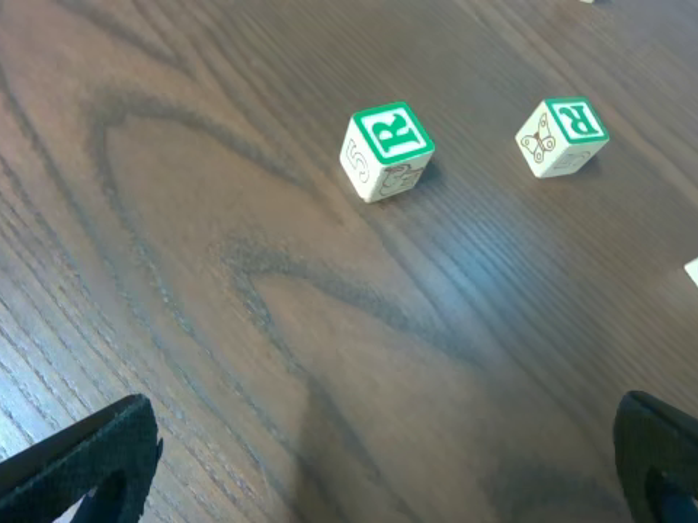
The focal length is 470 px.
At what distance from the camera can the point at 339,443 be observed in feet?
0.575

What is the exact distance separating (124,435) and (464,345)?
5.69 inches

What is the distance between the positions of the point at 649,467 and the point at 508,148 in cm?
20.9

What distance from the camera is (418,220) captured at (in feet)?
0.737

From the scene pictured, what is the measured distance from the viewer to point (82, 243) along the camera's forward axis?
0.620 feet

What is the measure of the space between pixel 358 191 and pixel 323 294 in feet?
0.180

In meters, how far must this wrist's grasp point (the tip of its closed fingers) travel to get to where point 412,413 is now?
0.096

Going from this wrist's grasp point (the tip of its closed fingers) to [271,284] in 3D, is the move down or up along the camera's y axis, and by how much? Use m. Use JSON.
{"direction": "up", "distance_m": 0.025}

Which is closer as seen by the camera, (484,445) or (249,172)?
(484,445)

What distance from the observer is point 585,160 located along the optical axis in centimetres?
24.8

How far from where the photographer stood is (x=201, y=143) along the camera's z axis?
21.9 centimetres

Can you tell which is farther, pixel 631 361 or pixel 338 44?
pixel 338 44

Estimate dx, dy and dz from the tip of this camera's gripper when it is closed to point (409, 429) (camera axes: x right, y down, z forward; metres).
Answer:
(0.018, 0.031, 0.087)

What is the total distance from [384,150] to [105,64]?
140 mm

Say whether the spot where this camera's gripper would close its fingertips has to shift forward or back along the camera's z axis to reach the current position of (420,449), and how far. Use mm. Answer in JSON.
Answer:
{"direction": "forward", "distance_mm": 85}

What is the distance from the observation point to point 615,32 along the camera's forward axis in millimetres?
331

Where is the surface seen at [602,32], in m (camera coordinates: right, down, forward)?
(0.184, -0.166, 0.327)

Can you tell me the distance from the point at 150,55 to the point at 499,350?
217 millimetres

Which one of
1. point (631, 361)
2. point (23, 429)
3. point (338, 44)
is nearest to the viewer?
point (23, 429)

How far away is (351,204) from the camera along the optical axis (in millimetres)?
221

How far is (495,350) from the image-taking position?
0.203 metres

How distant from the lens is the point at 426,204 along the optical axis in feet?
0.753

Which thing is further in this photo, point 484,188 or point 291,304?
point 484,188

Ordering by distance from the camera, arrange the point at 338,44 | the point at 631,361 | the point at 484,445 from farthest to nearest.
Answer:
the point at 338,44
the point at 631,361
the point at 484,445

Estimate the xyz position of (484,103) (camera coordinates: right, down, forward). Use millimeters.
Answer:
(79, -92, 269)

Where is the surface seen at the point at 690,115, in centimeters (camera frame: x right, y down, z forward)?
(23.5, -10.1, 30.8)
